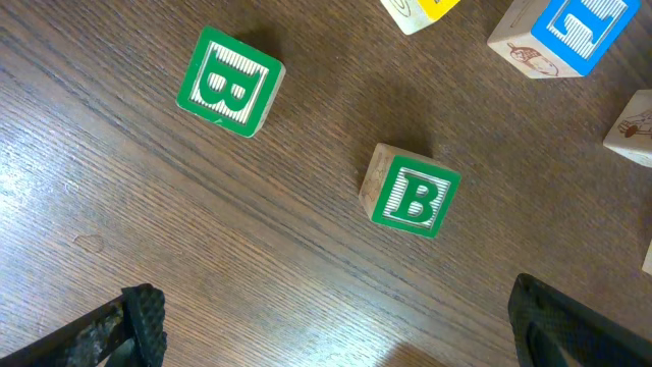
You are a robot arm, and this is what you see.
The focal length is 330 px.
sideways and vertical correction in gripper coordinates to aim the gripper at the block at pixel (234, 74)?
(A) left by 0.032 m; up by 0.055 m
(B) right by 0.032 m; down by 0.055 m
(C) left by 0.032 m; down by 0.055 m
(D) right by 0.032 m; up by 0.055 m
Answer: A
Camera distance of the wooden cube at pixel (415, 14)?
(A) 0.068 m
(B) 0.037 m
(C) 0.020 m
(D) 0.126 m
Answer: D
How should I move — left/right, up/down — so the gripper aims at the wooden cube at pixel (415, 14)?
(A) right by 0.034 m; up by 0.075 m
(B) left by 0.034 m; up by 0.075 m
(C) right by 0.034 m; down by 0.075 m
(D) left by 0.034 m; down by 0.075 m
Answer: A
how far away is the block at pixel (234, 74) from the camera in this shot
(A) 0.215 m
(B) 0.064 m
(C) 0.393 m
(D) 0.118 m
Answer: D
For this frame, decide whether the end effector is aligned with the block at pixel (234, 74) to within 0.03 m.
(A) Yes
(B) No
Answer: B
